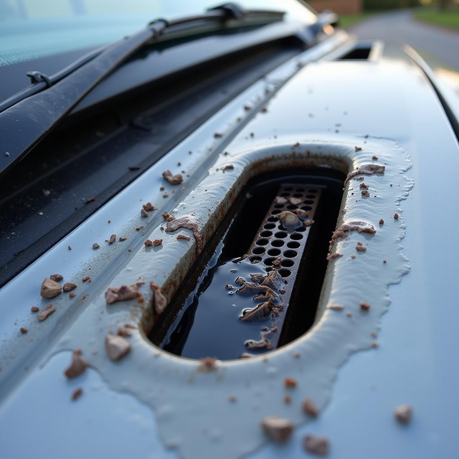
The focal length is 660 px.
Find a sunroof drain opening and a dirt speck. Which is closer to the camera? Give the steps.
Sunroof drain opening: at (257, 269), depth: about 29.6 cm
Dirt speck: at (278, 428), depth: about 20.9 cm
Compare the depths: 20.9 < 29.6
Answer: dirt speck
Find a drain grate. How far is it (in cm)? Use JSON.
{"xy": [279, 260], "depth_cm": 30.0}
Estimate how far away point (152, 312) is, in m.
0.259
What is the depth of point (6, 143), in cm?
29.8
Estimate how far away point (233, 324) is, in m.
0.265
